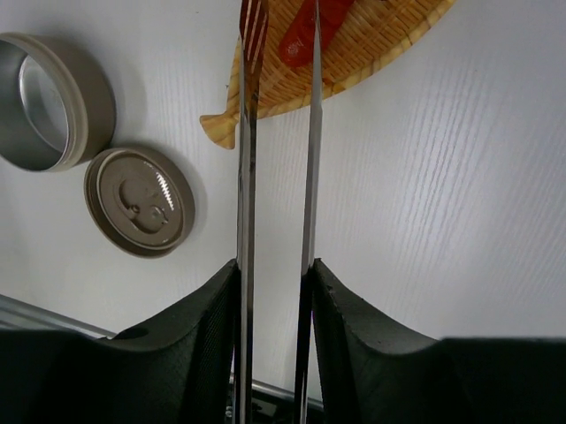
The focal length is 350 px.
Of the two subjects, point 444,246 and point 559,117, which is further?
point 444,246

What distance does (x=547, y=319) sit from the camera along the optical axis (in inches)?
11.21

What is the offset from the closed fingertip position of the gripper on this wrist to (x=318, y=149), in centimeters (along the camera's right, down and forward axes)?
(3.3, -7.2, 12.9)

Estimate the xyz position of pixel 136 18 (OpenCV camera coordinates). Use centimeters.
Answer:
(-11.9, -16.0, 27.8)

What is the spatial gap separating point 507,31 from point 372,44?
83 mm

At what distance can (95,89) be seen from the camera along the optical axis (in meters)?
0.29

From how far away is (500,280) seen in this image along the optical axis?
0.28m

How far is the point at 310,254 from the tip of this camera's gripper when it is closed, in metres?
0.17

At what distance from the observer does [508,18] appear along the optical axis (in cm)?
21.3

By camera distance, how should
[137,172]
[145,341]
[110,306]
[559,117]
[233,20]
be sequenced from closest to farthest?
1. [145,341]
2. [559,117]
3. [233,20]
4. [137,172]
5. [110,306]

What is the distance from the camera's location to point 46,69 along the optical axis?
0.864 ft

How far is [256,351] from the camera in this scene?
396mm

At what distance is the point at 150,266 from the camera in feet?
1.27

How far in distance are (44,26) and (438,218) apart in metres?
0.38

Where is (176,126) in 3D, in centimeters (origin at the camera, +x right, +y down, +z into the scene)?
(-9.5, -7.9, 30.9)

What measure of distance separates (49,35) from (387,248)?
1.163ft

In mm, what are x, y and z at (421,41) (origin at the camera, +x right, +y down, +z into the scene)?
(93, -117, 231)

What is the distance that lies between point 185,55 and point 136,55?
0.152 ft

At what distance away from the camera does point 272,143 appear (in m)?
0.29

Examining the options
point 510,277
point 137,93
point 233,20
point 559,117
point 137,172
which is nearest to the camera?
point 559,117

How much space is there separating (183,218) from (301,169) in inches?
4.88

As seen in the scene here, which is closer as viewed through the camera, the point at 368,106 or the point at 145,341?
the point at 145,341

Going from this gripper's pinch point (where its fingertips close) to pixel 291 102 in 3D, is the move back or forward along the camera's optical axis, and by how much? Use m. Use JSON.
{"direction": "forward", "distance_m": 0.084}

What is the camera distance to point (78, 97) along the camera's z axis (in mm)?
276

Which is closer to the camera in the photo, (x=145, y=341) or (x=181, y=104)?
(x=145, y=341)

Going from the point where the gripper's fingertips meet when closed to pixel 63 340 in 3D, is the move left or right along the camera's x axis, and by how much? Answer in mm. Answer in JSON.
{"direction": "left", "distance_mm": 18}

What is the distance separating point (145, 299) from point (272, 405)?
0.657 feet
